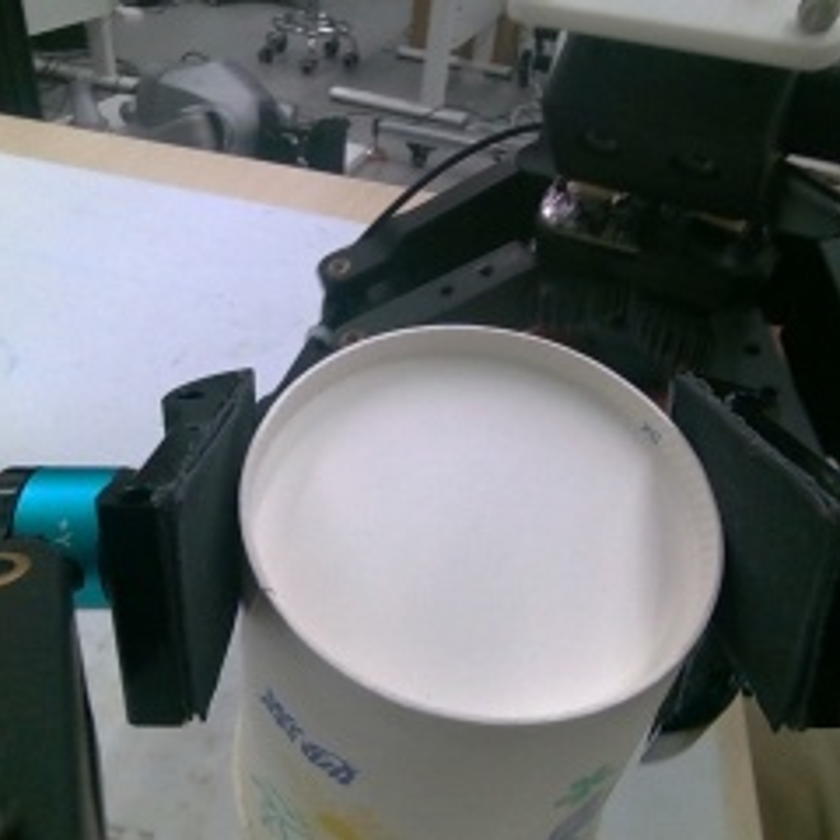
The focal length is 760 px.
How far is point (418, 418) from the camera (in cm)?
9.8
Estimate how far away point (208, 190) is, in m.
0.528
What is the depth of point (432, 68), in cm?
253.3
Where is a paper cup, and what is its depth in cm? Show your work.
Location: (481, 533)
Endpoints: (258, 578), (716, 590)
Apparent size = sqrt((716 - 258)^2 + (590 - 578)^2) = 458 px
Actual size: about 4.9 cm
Depth = focal length * actual size / apparent size = 760 * 4.9 / 458 = 8.1 cm
